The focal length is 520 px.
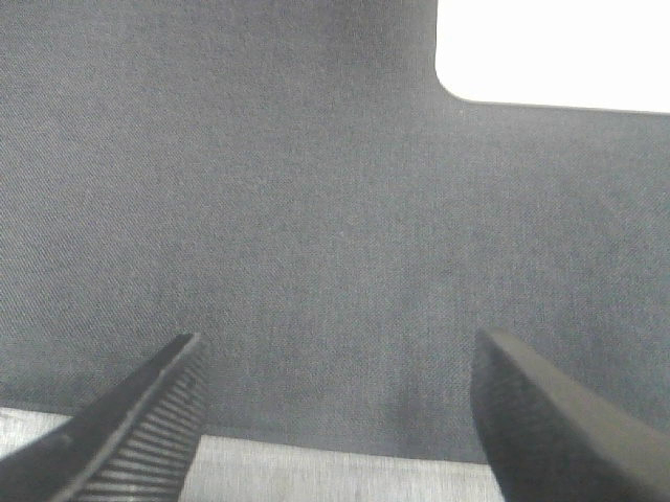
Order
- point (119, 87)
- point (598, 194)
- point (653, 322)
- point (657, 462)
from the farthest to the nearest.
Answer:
point (119, 87) → point (598, 194) → point (653, 322) → point (657, 462)

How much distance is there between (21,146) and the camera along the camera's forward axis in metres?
0.394

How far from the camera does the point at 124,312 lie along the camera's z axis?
1.117 feet

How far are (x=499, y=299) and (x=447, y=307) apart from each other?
1.34 inches

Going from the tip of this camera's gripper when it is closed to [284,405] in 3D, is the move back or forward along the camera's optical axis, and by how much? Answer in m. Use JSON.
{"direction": "forward", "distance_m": 0.194}

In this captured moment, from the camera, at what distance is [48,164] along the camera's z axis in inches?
15.24

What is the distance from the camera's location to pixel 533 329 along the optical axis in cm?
32.9

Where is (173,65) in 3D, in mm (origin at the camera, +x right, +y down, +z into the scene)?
(-130, -134, 422)

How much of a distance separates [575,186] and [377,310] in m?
0.166

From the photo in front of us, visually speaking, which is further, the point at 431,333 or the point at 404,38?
the point at 404,38

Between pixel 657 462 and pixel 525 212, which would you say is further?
pixel 525 212

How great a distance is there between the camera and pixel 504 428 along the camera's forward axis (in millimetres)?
103

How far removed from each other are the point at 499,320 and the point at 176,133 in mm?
267

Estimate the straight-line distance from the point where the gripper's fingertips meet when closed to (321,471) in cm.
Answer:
20.7

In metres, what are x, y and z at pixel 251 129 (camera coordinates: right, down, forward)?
(-0.063, -0.079, 0.396)

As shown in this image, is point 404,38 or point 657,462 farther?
point 404,38

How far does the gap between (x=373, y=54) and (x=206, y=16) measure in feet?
0.476

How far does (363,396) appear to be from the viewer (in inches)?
12.42

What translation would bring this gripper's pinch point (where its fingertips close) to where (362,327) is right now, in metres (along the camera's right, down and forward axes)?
(0.017, 0.029, 0.212)

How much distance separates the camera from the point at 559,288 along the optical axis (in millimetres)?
339

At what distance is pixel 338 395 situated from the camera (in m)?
0.316

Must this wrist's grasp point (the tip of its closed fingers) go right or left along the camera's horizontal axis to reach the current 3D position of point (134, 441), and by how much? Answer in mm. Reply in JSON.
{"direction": "left", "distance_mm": 31}

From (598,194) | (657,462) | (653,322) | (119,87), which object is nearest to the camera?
(657,462)

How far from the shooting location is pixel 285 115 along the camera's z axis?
400 mm

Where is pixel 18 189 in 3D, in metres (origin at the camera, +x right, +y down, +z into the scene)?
(-0.227, -0.031, 0.379)

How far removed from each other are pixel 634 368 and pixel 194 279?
0.280 m
